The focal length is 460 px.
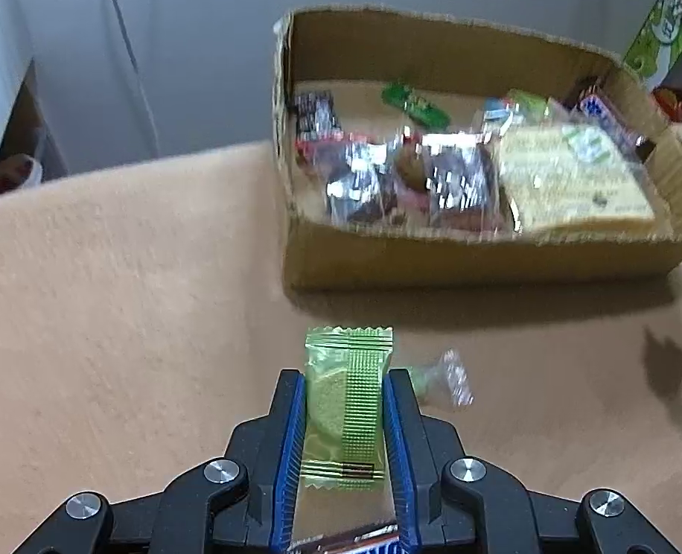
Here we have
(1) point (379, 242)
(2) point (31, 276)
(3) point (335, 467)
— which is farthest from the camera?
(2) point (31, 276)

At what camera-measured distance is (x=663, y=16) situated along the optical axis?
622 mm

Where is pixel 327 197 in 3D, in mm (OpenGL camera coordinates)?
(-6, 39, -222)

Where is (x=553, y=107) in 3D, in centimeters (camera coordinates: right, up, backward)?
(16.1, 12.8, -30.4)

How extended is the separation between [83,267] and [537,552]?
22.9cm

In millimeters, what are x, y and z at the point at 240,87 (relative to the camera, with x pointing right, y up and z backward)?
(-157, 295, -661)

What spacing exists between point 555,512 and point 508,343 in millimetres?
156

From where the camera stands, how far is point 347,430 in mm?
113

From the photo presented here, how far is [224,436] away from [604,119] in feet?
1.013

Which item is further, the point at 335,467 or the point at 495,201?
the point at 495,201

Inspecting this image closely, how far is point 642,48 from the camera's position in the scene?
70.6 centimetres

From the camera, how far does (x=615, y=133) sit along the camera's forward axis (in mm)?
266

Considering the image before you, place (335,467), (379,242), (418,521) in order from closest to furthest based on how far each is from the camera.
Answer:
(418,521) → (335,467) → (379,242)

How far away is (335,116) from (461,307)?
135mm

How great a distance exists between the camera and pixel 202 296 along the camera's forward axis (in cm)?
21.2

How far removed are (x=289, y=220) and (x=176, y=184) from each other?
0.348 ft

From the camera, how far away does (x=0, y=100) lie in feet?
1.306

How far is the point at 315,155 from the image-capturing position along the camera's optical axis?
0.752 ft

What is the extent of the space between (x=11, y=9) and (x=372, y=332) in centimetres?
61.3

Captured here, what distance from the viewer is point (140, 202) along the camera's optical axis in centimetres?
23.2

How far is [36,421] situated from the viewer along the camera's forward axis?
16.9 centimetres

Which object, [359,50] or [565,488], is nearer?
[565,488]

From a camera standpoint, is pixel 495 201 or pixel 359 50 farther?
pixel 359 50
